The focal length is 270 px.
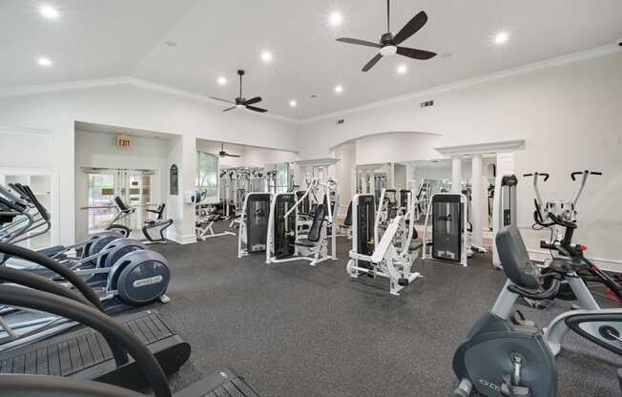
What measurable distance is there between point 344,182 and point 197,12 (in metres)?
7.56

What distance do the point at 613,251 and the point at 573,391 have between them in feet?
14.3

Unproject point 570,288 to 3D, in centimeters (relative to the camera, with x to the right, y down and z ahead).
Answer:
(223, 77, 235)

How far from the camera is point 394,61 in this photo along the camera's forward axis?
5211 mm

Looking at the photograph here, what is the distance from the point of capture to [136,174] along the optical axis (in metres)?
7.27

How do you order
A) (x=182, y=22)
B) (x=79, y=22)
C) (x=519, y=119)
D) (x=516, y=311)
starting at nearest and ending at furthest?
(x=516, y=311)
(x=79, y=22)
(x=182, y=22)
(x=519, y=119)

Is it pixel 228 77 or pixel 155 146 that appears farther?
pixel 155 146

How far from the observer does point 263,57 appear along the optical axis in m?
5.06

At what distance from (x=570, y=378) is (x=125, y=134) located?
8.53m

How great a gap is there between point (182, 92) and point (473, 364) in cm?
748

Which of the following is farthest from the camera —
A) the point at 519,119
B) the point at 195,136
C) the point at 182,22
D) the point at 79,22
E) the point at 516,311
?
the point at 195,136

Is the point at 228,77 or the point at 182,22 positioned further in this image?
the point at 228,77

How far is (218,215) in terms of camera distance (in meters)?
8.37

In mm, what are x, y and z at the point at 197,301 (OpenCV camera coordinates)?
(-1412, 1281, 3422)

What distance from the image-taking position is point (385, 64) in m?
5.32

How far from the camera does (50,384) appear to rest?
1.70ft

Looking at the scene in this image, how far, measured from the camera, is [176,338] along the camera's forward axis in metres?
2.10

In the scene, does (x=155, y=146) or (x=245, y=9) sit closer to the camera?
(x=245, y=9)

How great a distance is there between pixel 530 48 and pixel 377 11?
3027 millimetres

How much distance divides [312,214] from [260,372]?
4229 millimetres

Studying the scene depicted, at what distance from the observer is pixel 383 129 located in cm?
755

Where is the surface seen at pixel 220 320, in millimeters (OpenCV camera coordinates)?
(-961, 1297, 2920)

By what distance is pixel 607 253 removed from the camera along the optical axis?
4719 mm
